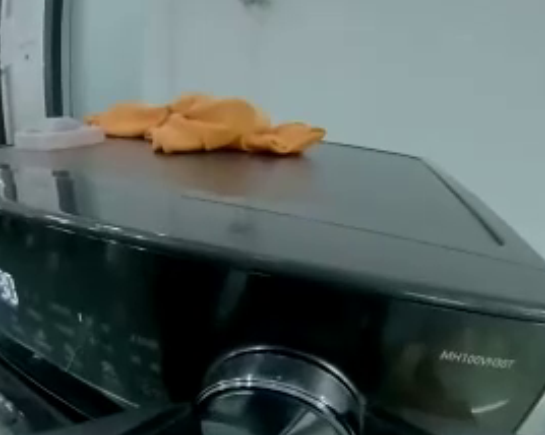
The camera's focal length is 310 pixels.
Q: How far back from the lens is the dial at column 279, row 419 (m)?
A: Roughly 0.089 metres
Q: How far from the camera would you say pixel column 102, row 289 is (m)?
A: Roughly 0.120 metres
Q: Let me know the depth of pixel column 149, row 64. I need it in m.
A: Roughly 0.939 metres
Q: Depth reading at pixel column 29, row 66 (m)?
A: Roughly 1.567 metres
